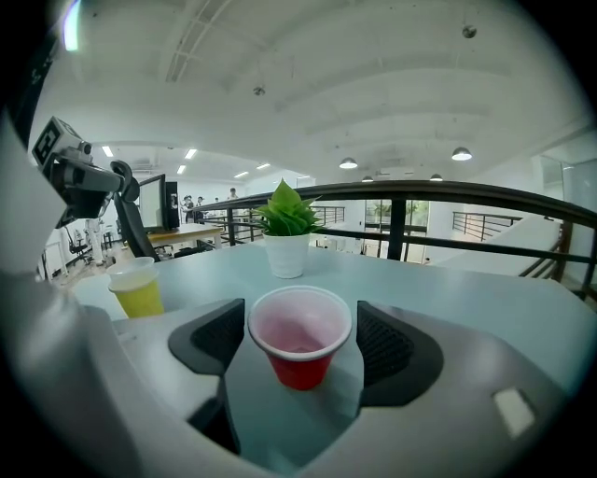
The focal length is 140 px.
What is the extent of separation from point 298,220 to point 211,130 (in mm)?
3538

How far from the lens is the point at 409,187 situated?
454mm

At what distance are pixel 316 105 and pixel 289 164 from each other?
199.1 centimetres

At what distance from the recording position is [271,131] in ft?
11.15

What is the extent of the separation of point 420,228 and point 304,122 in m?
7.09

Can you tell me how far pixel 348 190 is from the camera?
23.77 inches

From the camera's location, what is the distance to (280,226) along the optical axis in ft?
0.99

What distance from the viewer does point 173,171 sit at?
178.87 inches

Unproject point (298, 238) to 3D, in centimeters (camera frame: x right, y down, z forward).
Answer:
(-0.1, 1.0, 28.3)

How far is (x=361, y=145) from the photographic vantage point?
4.36m

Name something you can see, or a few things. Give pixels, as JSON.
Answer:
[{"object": "red cup", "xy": [300, 348]}]

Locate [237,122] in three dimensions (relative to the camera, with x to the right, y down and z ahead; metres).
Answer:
(-1.463, -2.611, 2.672)

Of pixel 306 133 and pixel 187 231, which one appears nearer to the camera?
pixel 187 231

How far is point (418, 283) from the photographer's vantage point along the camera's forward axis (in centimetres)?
25.4

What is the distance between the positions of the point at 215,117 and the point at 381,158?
568.0 cm

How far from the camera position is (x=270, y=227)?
31.4 cm

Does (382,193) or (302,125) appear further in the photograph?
(302,125)

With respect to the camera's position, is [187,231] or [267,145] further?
[267,145]
